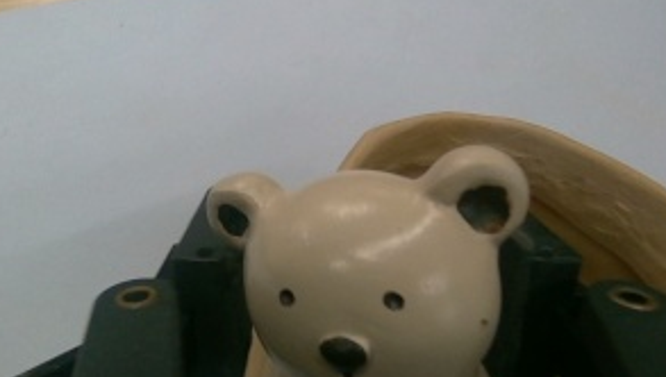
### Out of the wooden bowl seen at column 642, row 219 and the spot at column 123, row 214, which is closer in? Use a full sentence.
For the wooden bowl seen at column 642, row 219 versus the spot at column 123, row 214, closer to the camera is the wooden bowl seen at column 642, row 219.

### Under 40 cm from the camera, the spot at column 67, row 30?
yes

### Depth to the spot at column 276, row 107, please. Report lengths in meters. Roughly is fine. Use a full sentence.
In this image, the depth of the spot at column 276, row 107 is roughly 0.20 m.

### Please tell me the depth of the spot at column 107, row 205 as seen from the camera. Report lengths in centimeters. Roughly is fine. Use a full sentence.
The z-distance from the camera to the spot at column 107, row 205 is 16 cm.

